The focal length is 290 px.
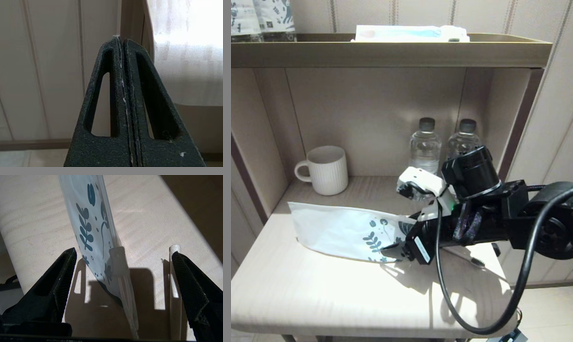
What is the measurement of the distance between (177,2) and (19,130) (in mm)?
683

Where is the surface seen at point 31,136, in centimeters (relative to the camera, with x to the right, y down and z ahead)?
(-24.1, 15.8, 87.5)

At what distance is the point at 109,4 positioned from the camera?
1.883 ft

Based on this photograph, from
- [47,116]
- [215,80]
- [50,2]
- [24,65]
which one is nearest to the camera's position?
[215,80]

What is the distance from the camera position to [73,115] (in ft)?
2.71

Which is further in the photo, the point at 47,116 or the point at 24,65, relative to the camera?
the point at 47,116

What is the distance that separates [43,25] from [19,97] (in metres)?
0.24

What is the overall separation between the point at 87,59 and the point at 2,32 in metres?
0.20

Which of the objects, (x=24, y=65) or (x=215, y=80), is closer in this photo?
(x=215, y=80)

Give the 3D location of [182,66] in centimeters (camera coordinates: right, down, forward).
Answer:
(5.9, -1.4, 24.7)

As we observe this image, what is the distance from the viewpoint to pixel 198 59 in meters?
0.25

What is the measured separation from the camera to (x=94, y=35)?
2.050 feet

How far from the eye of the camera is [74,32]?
0.62 metres

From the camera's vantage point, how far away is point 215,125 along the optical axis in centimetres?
85.4

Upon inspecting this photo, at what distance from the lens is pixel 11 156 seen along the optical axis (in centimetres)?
88.5

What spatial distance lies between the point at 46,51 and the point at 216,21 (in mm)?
451

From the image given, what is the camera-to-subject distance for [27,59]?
26.17 inches

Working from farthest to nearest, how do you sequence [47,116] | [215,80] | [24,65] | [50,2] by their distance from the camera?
[47,116], [24,65], [50,2], [215,80]

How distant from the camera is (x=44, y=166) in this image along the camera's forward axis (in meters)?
0.87

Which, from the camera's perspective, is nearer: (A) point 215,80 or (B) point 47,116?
(A) point 215,80

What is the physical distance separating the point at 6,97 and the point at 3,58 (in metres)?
0.13

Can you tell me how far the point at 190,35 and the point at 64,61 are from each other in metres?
0.45

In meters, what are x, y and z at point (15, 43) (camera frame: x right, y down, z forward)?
(-0.213, -0.089, 0.631)
